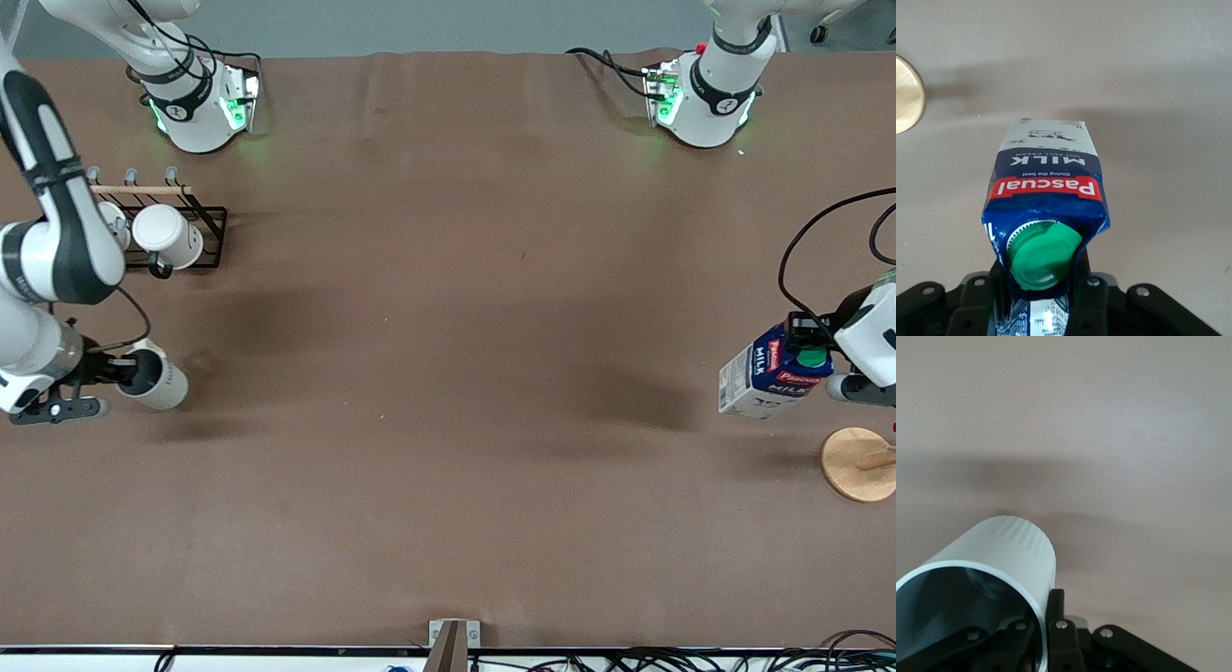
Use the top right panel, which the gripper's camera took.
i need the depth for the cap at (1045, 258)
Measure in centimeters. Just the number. 11.8
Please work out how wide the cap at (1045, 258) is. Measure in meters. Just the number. 0.027
